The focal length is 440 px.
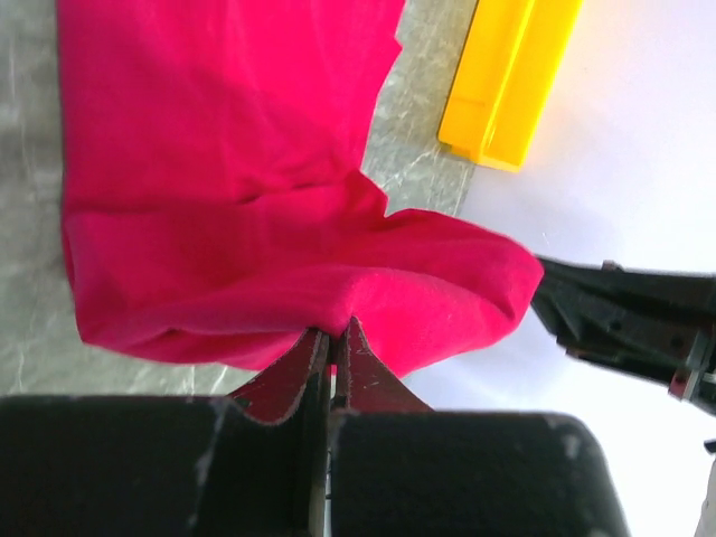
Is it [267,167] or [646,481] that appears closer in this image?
[267,167]

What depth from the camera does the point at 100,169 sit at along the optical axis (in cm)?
20.4

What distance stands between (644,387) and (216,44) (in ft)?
2.394

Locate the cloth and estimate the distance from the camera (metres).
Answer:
(280, 224), 0.300 metres

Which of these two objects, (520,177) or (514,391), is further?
(514,391)

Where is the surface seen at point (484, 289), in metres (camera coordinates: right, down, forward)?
(0.067, 0.009, 0.227)

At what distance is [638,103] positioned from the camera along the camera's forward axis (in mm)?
607

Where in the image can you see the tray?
[510, 77]

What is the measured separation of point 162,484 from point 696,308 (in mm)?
303

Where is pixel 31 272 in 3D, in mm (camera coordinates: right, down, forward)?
(-152, 1, 203)

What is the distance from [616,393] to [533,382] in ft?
0.413

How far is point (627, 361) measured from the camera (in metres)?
0.292

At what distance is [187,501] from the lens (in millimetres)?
31

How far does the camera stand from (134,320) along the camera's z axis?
0.190m

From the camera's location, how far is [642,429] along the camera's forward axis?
26.18 inches

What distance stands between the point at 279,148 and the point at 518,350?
0.610 meters

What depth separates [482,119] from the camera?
48.5 centimetres

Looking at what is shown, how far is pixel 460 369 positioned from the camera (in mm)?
821

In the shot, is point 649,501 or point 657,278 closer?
point 657,278
